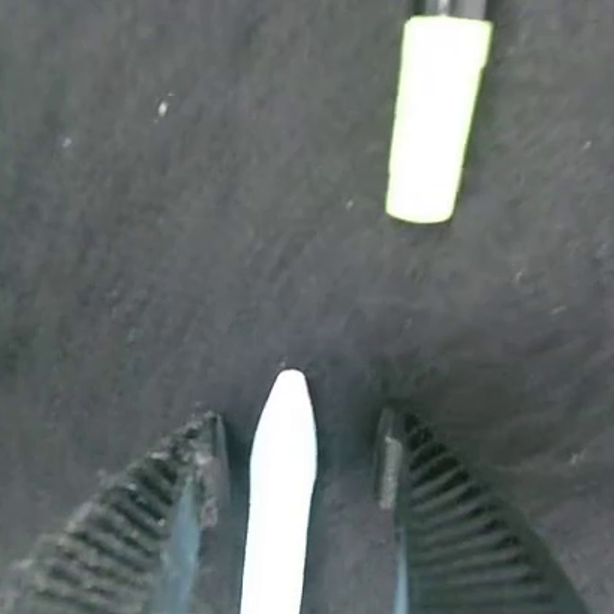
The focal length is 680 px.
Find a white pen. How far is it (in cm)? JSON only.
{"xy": [279, 511], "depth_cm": 12.0}
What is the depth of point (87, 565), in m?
0.092
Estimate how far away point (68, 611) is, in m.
0.086
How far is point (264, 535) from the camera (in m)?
0.122
